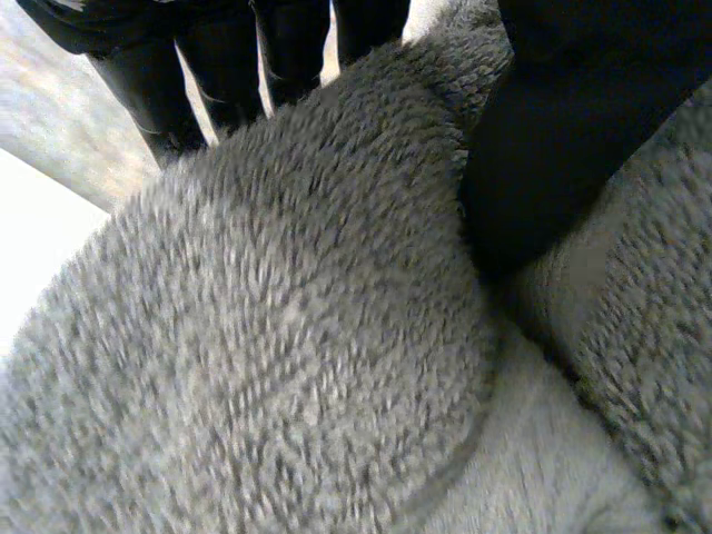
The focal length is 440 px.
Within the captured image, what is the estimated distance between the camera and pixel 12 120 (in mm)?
414

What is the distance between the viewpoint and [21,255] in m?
0.354

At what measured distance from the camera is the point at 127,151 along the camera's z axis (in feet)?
1.431

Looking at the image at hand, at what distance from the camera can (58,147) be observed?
0.425 m

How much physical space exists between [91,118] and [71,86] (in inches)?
1.26

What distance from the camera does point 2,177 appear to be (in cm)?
39.1

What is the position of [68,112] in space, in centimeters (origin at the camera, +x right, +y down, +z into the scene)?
(-27.9, -15.3, 41.9)

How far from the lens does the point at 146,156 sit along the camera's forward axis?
0.439m

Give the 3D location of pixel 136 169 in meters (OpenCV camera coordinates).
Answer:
(-0.225, -0.103, 0.442)

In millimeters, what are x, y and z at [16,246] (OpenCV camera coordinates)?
(-281, -20, 356)

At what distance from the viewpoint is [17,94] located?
408mm

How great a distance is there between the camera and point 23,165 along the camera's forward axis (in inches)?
16.36

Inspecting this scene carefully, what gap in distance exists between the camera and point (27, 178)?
40.6 centimetres
